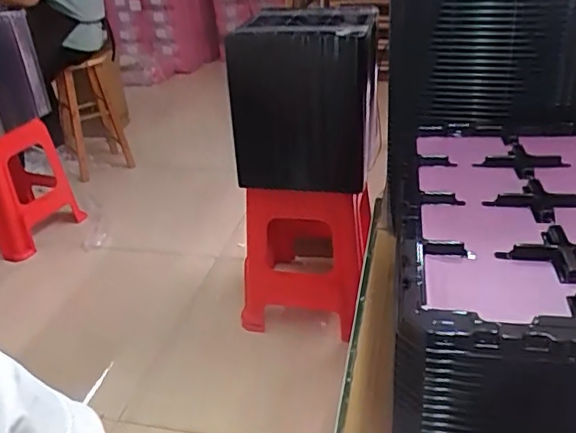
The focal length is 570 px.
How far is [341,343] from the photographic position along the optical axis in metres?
1.720

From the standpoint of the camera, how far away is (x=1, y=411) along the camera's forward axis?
31.1cm

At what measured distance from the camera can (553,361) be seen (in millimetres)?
334

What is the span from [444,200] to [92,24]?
211.3 cm

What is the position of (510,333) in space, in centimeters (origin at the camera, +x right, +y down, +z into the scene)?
(13.4, 7.0, 34.1)

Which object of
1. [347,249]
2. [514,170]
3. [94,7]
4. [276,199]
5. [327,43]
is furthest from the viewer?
[94,7]

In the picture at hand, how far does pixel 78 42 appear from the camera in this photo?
224.2 cm

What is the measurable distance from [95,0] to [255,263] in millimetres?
1301

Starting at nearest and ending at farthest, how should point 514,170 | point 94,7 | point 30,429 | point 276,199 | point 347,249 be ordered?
point 30,429 < point 514,170 < point 276,199 < point 347,249 < point 94,7

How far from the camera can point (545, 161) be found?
53.6 centimetres

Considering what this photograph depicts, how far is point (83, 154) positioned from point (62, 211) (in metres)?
0.352

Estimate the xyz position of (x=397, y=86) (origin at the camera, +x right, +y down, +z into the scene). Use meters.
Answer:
(0.182, -0.215, 0.943)

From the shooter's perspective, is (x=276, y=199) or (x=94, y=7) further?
(x=94, y=7)

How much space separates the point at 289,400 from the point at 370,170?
0.865m

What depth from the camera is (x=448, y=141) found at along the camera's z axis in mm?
612

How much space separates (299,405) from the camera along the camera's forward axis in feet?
6.325

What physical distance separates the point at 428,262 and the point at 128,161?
2414mm

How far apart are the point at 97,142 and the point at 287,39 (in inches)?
64.38

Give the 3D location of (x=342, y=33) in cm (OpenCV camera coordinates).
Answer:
(12.0, -40.2, 125.1)

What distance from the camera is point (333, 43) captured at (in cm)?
128.4

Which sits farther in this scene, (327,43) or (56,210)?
(56,210)

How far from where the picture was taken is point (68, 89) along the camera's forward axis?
241.7 centimetres
